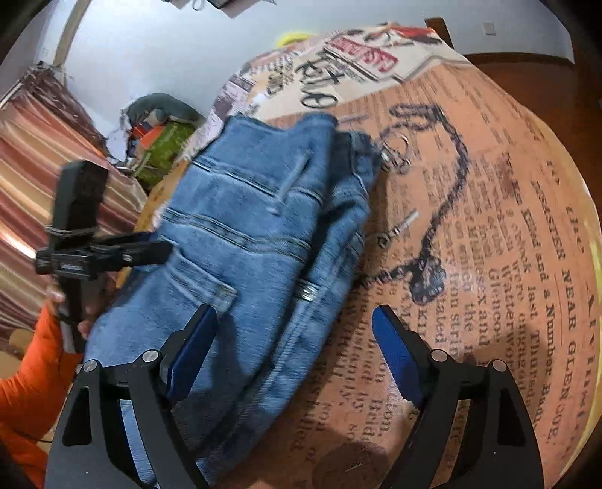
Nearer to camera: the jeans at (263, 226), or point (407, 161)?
The jeans at (263, 226)
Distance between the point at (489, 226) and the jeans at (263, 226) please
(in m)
Approx. 0.147 m
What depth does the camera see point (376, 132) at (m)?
Approx. 0.210 m
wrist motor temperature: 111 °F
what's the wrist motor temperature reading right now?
111 °F
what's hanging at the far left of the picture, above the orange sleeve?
it's a striped curtain in brownish and reddish tones.
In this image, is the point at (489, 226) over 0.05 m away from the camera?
Yes
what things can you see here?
there's a folded pair of jeans, a dark chain, a newspaper-print cloth, a striped curtain, a black gripper and someone's arm in an orange sleeve.
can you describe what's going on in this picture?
a black gripper is reaching over a folded piece of blue denim on a surface covered in newspaper print, with a chain lying beside it and a person in orange holding a black device on the left.
